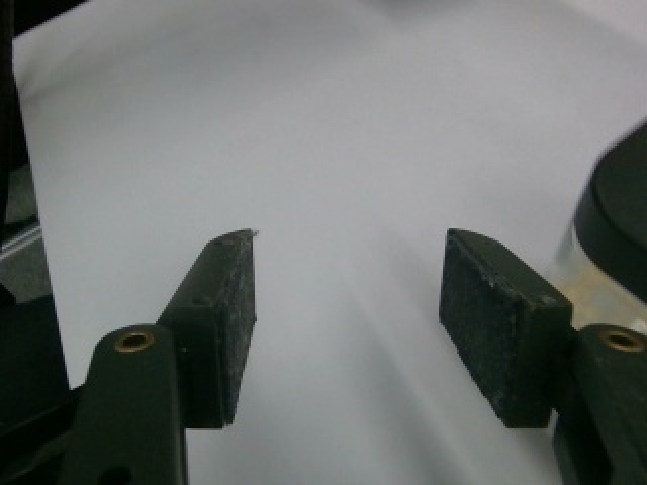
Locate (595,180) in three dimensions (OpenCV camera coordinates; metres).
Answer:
(0.055, -0.012, 0.089)

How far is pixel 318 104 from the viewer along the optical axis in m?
0.243

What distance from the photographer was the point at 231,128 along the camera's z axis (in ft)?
0.816

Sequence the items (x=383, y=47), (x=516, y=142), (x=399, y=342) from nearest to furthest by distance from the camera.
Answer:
(x=399, y=342)
(x=516, y=142)
(x=383, y=47)

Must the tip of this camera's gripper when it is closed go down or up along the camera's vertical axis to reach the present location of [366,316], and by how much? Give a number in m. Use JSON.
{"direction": "down", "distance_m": 0.022}

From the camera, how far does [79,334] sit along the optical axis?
7.87 inches

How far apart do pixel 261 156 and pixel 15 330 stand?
181mm

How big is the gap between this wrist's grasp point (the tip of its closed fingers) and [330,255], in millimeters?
78

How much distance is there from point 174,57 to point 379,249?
0.215 m

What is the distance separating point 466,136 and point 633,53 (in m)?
0.093

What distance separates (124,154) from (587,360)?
0.261 metres

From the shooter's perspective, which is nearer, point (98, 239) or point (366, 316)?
point (366, 316)

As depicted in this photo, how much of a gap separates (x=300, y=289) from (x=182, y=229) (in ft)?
0.243

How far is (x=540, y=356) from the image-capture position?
0.228 feet

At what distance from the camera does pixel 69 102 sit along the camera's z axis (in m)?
0.303

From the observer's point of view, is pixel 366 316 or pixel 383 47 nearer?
pixel 366 316

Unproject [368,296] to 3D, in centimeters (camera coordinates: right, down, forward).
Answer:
(1.8, 2.1, 17.7)

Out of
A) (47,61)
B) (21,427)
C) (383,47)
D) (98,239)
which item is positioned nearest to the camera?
(21,427)

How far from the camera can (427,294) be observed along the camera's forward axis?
0.564 feet

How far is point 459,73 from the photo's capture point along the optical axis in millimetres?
233

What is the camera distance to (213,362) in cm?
7.4

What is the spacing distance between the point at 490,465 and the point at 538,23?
226 millimetres

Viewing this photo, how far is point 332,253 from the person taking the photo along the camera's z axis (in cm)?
19.1

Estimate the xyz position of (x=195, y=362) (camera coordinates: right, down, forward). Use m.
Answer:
(-0.022, 0.020, 0.074)

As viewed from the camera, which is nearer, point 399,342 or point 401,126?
point 399,342

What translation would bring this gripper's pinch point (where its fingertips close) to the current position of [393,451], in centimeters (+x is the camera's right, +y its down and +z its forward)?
(1.7, 6.3, 3.3)

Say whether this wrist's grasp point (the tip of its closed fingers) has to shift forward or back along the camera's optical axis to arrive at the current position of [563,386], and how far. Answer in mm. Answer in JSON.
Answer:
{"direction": "back", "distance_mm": 46}
